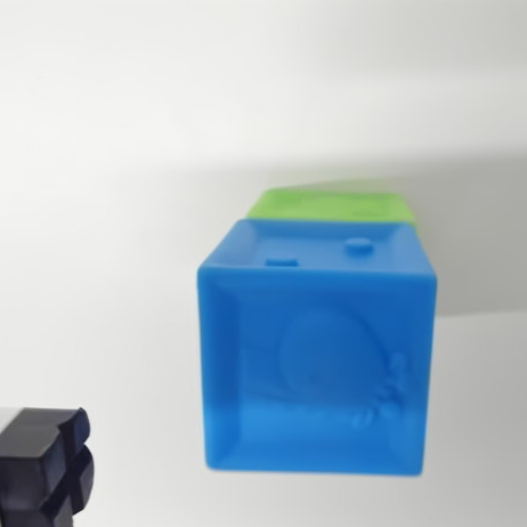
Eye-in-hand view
The blue cube located at (318, 308) — how wide is it in reality? I need it in millimetres. No need to be exact. Just the number.
=> 52
How far away from the viewer does the bright green cube located at (278, 204) sit? I need it in millimetres. No need to be exact. Just the number.
=> 201
Checking: how far is the blue cube located at (318, 308) from the bright green cube located at (278, 204)? I need it in millimetres. No need to be exact. Just the number.
=> 78
Checking: how far is the blue cube located at (318, 308) from my camera right now? I need it in millimetres. No need to be exact. Just the number.
=> 132
